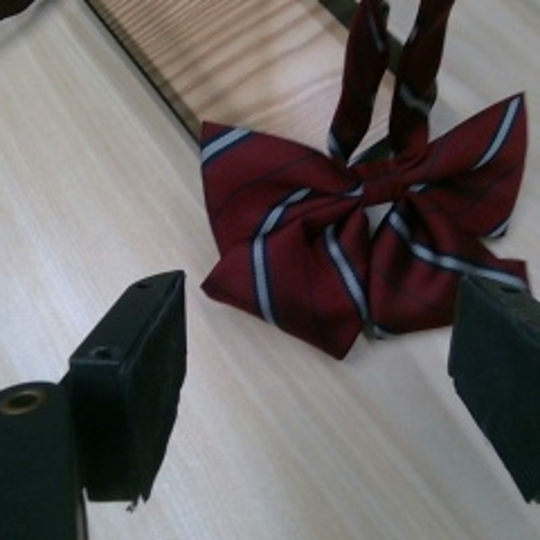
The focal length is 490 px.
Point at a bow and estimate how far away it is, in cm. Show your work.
Pixel: (370, 250)
Endpoints: (203, 180), (520, 180)
Apparent span = 520 - 203 = 317 px
Actual span ≈ 12.8 cm
Depth = focal length × actual span / apparent span = 490 × 12.8 / 317 = 19.8 cm
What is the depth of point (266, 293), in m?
0.19
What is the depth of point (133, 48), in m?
0.25
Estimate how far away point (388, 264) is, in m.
0.19
